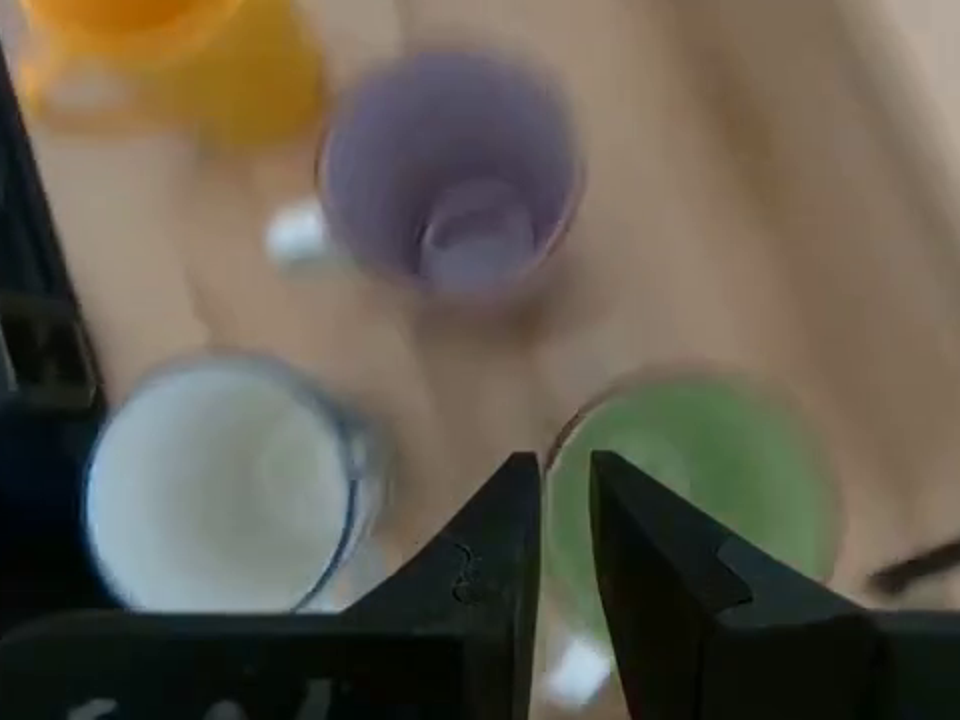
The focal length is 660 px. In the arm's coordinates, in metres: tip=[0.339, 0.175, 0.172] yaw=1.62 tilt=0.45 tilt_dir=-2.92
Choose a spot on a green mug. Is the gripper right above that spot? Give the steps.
Green mug: at (699, 429)
Where the gripper would land: (569, 454)
Error right in the image ≈ 0.035 m
Error up in the image ≈ 0.007 m
Image right, in the arm's axes = (cos(yaw), sin(yaw)) = (cos(1.62), sin(1.62)) = (-0.049, 0.999)
Image up, in the arm's axes = (-sin(yaw), cos(yaw)) = (-0.999, -0.049)
Move = error right × image right + error up × image up = 0.035 × (-0.049, 0.999) + 0.007 × (-0.999, -0.049) = (-0.009, 0.035) m
New position = tip + move = (0.339, 0.175) + (-0.009, 0.035) = (0.330, 0.210) m
Length of the move = √((-0.009)² + 0.035²) = 0.036 m
Lined up (within 0.02 m)? 0.036 ≥ 0.02, so no
